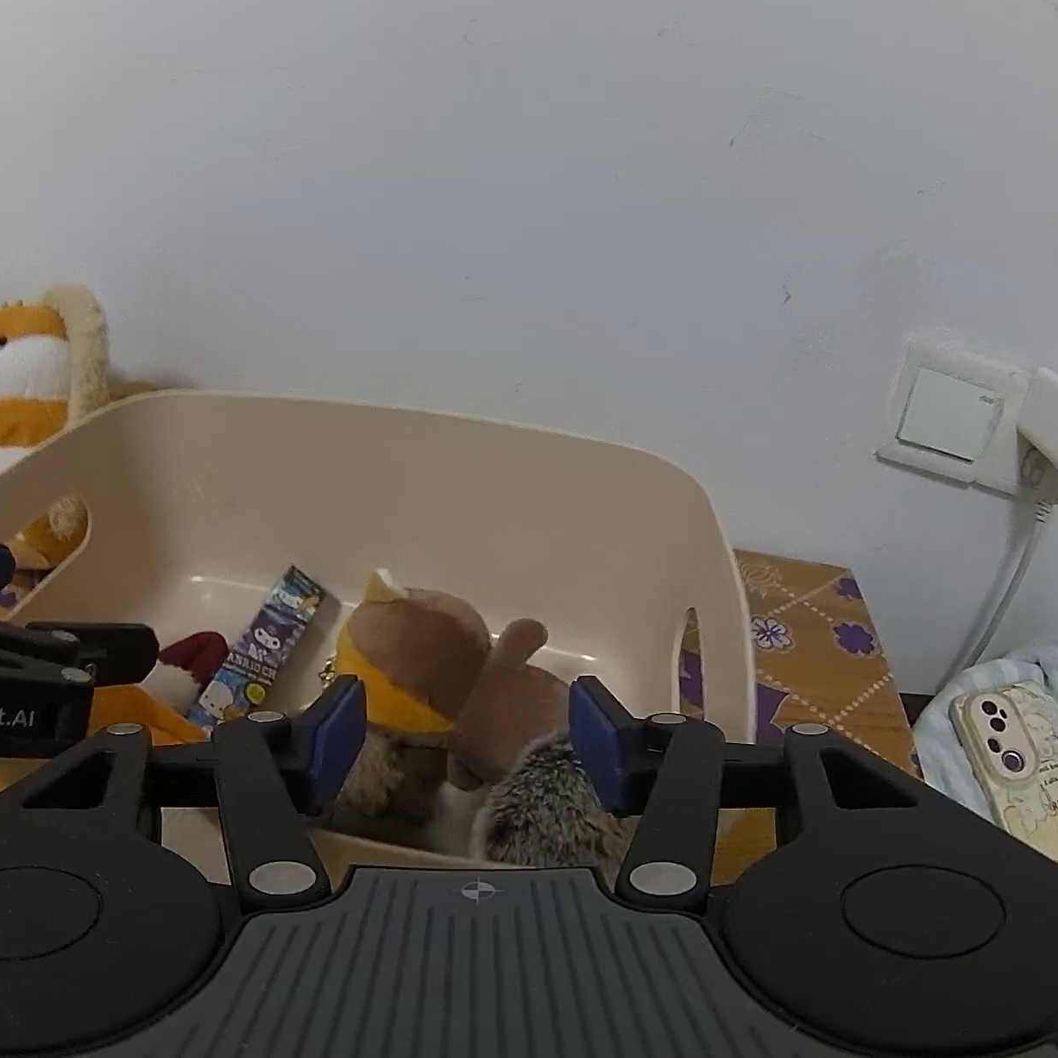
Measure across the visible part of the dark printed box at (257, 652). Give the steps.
Physical size ≈ 2.5 cm
Opposite edges: (238, 639), (282, 668)
Size in pixels = √((282 - 238)² + (668 - 639)²) = 53 px
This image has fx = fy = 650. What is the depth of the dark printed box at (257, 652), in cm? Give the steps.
Depth = focal length × physical size / size in pixels = 650 × 2.5 / 53 = 30.7 cm
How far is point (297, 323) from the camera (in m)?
0.411
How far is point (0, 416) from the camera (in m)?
0.292
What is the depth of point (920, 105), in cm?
24.6
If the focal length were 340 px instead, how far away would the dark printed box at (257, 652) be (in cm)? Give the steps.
Depth = focal length × physical size / size in pixels = 340 × 2.5 / 53 = 16.0 cm
